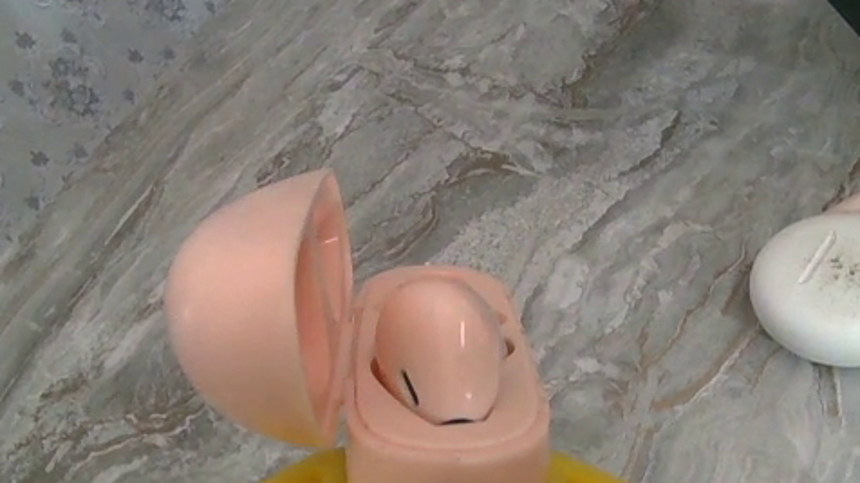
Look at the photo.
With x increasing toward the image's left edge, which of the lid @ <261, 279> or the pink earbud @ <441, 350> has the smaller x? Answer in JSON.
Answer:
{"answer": "the pink earbud"}
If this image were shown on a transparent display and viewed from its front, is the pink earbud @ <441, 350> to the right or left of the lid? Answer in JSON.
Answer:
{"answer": "right"}
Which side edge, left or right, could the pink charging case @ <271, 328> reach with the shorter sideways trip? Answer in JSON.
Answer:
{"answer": "left"}
